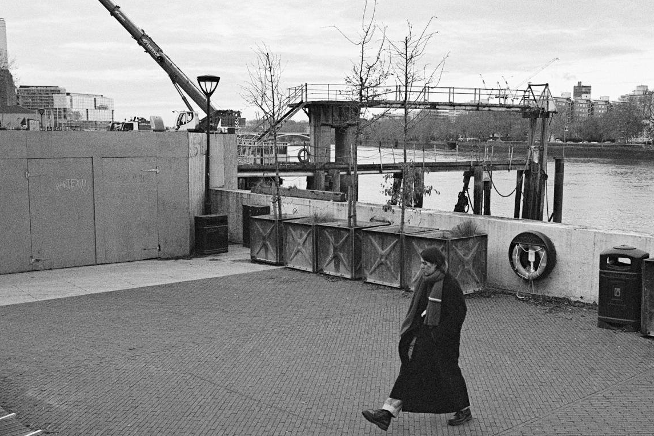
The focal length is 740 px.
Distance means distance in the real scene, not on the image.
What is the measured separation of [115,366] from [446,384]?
4.08 meters

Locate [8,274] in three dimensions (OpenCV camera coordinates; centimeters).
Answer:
(-634, 111, 1471)

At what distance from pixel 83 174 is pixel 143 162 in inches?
56.8

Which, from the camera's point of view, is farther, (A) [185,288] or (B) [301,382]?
(A) [185,288]

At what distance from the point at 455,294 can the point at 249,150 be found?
37.2m

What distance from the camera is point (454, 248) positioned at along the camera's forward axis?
38.3 feet

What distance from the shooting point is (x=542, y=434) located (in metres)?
6.51

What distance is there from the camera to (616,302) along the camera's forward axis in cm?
981

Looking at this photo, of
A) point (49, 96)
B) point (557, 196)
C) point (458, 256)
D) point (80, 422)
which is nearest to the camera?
point (80, 422)

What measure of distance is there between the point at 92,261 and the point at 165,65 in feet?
62.8

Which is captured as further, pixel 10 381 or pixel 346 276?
pixel 346 276

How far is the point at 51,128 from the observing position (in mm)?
25571

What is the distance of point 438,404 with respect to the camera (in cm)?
656

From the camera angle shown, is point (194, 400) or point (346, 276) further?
point (346, 276)

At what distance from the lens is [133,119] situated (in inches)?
972

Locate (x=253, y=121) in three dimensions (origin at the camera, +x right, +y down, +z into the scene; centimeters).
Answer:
(-520, -687, 5253)

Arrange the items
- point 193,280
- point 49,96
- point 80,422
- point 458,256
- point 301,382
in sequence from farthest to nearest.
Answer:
1. point 49,96
2. point 193,280
3. point 458,256
4. point 301,382
5. point 80,422

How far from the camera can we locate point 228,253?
1727 centimetres

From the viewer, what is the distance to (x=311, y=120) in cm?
4366

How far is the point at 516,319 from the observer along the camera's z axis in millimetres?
10653

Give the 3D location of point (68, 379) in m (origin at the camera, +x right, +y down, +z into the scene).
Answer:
(-2.82, 1.77, 8.06)

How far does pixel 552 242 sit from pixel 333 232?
4.09 metres

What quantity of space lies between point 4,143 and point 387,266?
7882 mm
